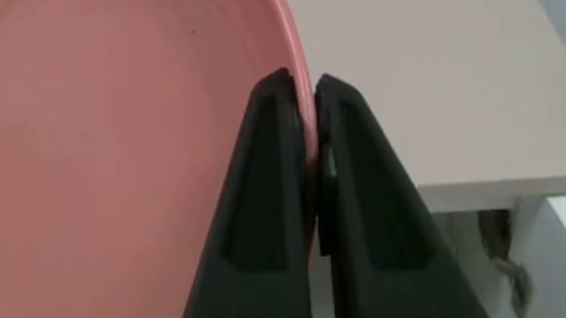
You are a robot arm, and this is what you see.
* **depth order the plate at <53, 127> vs pixel <398, 125> - farther:** Pixel <398, 125>.
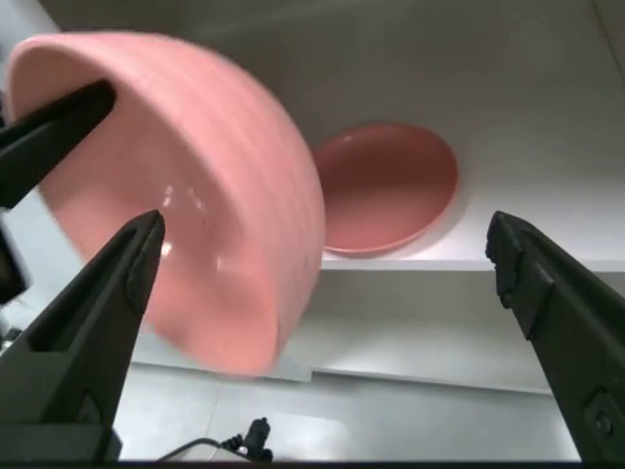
* **depth order the cabinet shelf at <535, 117> vs pixel <87, 142> - farther:** The cabinet shelf at <535, 117>.
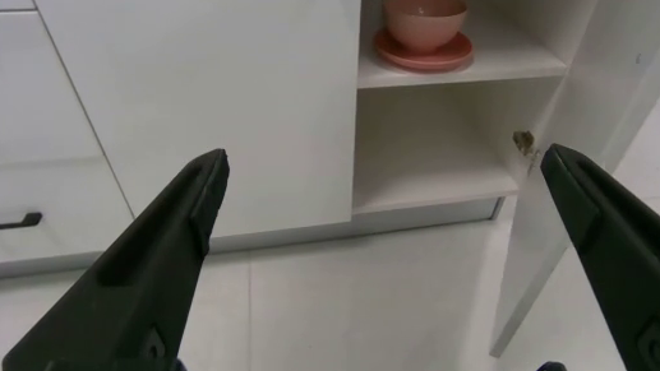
* **depth order pixel <198, 110> vs pixel <344, 325> - farther:** Pixel <344, 325>.
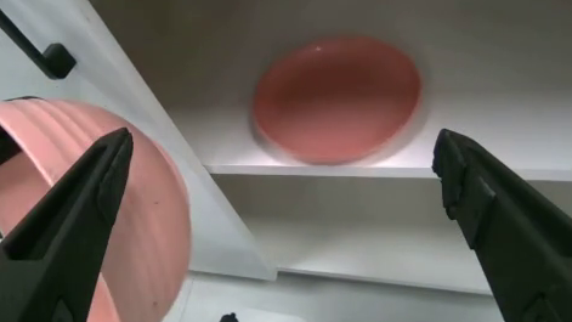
* **depth order pixel <69, 32> vs the bowl at <131, 224> - farther:** Pixel <69, 32>.
